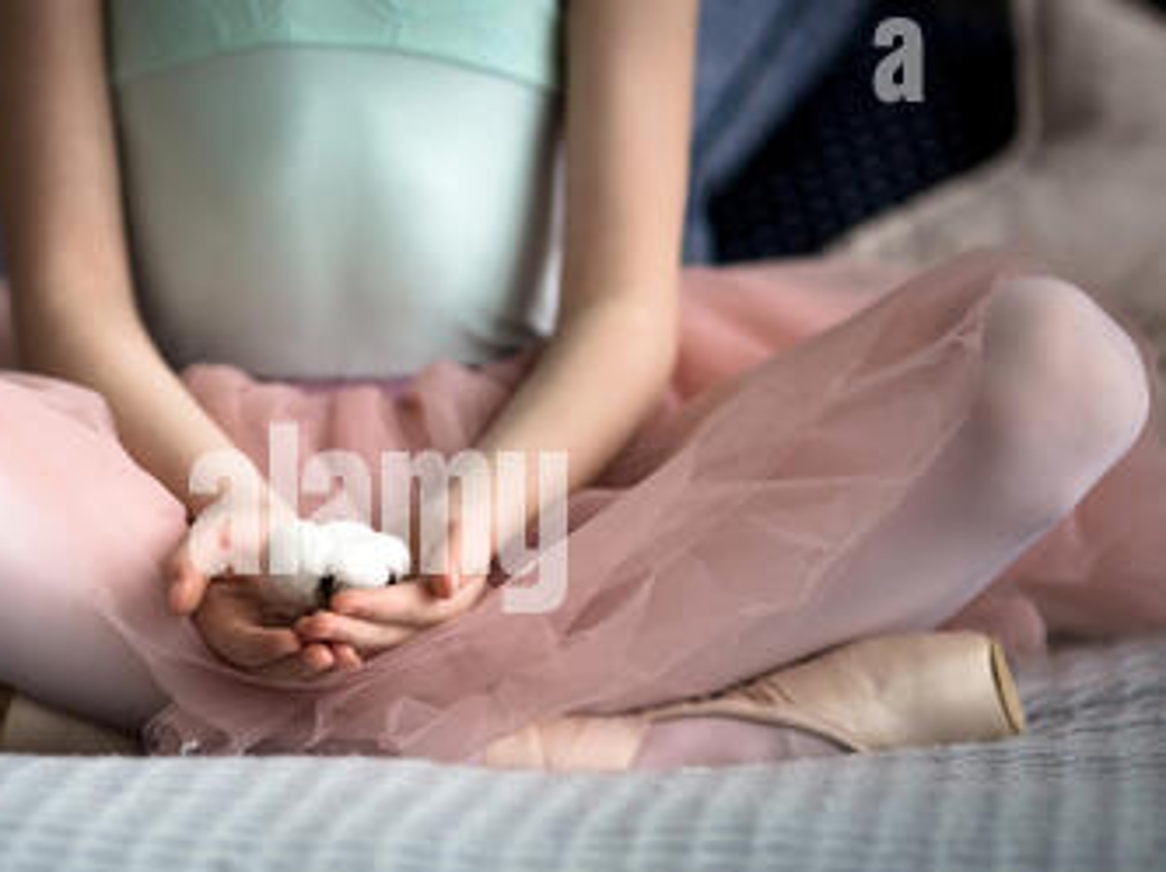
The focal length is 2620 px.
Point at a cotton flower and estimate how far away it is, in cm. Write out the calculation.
Pixel: (330, 562)
Edge pixels: (271, 565), (407, 551)
Size in pixels = √((407 − 271)² + (565 − 551)²) = 137 px
Real size ≈ 6.5 cm
Distance from the camera = focal length × real size ÷ size in pixels = 2620 × 6.5 ÷ 137 = 124.3 cm
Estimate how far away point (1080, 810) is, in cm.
112.1
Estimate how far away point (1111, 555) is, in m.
1.422
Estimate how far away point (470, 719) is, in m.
1.266
